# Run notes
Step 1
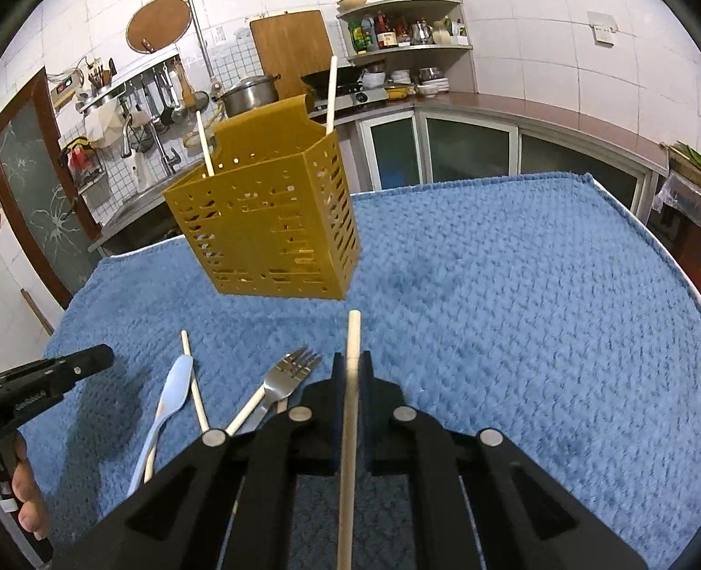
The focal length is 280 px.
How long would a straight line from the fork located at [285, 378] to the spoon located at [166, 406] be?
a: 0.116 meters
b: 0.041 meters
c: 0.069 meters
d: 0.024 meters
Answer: a
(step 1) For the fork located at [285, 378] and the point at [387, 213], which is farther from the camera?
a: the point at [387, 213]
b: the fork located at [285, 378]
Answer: a
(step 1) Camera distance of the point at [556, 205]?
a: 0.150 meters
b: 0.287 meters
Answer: b
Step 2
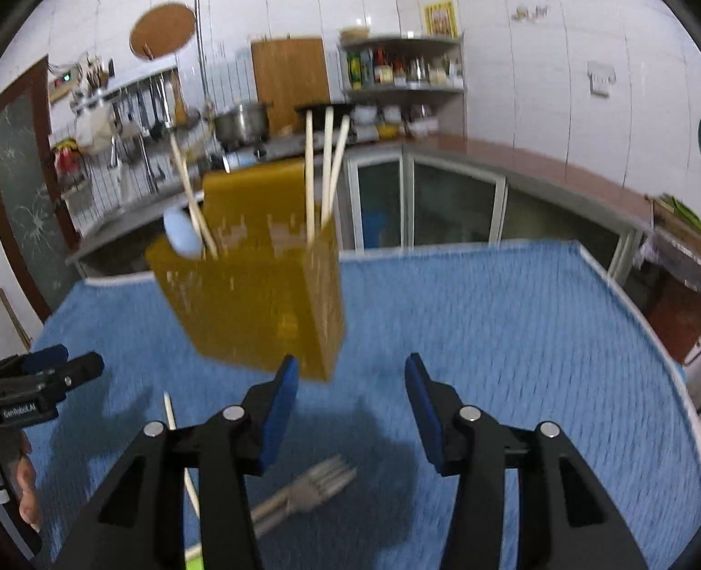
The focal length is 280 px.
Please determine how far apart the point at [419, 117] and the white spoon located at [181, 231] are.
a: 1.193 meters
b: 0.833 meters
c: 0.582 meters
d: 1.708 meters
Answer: d
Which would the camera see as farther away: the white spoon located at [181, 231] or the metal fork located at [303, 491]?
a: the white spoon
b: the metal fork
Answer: a
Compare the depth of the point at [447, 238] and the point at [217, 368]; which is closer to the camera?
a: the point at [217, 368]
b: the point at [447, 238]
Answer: a
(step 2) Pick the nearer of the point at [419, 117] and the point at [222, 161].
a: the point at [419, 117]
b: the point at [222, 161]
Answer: b
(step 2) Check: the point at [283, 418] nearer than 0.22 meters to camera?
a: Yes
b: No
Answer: a
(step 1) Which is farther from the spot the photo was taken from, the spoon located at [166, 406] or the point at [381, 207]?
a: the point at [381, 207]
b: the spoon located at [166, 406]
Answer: a
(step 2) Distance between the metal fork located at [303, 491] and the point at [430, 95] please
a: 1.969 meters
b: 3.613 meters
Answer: a
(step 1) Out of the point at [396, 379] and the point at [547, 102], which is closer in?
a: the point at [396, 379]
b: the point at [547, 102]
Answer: a
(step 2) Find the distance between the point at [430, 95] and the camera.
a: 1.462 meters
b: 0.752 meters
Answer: a
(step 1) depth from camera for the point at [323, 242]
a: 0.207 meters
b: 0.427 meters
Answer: a
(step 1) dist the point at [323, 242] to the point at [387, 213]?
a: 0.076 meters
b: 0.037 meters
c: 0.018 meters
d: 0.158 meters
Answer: d
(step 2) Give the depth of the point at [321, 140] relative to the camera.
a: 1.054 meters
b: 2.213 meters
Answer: a
